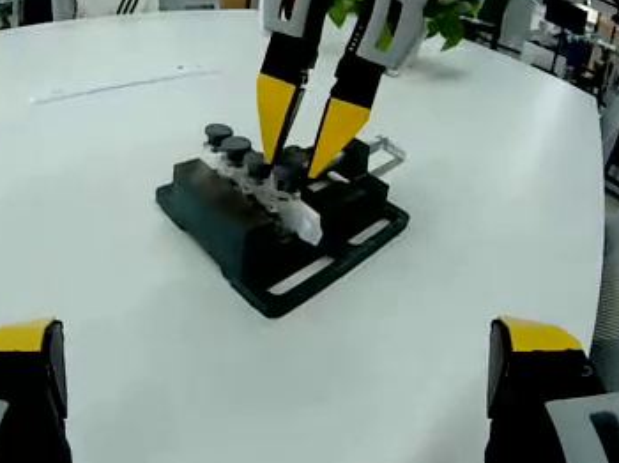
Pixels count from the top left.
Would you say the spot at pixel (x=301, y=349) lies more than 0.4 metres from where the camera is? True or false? False.
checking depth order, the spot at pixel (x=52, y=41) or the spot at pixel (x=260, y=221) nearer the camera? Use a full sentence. From the camera's viewpoint, the closer of the spot at pixel (x=52, y=41) and the spot at pixel (x=260, y=221) is the spot at pixel (x=260, y=221).
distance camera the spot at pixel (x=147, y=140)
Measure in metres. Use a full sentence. In this image, the depth of the spot at pixel (x=147, y=140) is roughly 0.338 metres.
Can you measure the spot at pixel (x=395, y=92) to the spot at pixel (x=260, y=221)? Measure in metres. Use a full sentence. Measured in 3D, the distance from the spot at pixel (x=395, y=92) to the spot at pixel (x=260, y=221) is 0.498 metres.
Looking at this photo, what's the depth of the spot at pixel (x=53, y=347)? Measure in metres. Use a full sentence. The distance between the lens and the spot at pixel (x=53, y=347) is 0.085 metres.
